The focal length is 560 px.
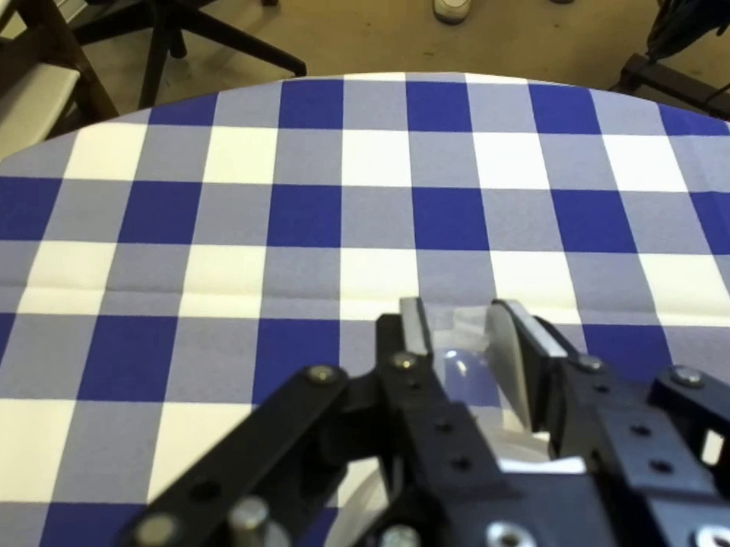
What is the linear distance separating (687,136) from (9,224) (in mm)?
402

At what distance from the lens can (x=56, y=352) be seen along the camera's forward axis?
0.267 m

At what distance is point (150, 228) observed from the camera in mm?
305

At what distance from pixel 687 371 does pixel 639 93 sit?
4.655 feet

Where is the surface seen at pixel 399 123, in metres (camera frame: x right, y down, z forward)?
(0.021, -0.094, 0.348)

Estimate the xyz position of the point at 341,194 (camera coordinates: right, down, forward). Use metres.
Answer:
(-0.013, -0.045, 0.320)

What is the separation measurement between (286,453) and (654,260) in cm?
26.8

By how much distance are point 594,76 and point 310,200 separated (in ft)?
4.472

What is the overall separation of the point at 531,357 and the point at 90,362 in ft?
0.713

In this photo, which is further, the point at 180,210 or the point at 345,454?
the point at 180,210

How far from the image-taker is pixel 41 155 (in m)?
0.328

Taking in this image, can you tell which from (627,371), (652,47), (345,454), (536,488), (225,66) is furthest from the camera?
(225,66)

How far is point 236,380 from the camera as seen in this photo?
10.32 inches

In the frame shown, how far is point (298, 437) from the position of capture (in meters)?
0.101

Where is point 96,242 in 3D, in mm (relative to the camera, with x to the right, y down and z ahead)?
(-145, -17, 300)

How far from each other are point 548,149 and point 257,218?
180 millimetres

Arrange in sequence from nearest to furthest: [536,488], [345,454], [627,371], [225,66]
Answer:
1. [536,488]
2. [345,454]
3. [627,371]
4. [225,66]

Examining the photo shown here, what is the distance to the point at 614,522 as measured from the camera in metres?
0.084

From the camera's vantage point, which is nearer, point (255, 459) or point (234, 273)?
point (255, 459)

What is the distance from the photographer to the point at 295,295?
28.6 centimetres

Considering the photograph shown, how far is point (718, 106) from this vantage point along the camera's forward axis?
49.08 inches

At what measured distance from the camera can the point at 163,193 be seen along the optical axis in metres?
0.318

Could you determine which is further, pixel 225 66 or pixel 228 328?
pixel 225 66
